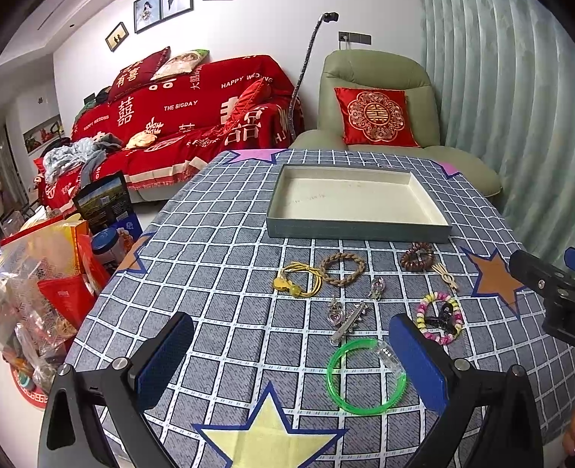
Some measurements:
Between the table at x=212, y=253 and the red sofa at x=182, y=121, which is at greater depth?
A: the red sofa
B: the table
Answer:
A
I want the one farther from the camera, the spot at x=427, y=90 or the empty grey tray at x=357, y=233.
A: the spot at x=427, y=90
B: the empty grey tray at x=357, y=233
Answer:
A
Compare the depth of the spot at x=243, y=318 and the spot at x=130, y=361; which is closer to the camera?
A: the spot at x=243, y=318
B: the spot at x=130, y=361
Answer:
B
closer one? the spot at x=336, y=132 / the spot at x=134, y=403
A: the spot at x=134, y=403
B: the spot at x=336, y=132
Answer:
A
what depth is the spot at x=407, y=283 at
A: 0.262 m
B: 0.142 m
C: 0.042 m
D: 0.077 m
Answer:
A
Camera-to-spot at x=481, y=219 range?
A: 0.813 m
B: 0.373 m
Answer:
B
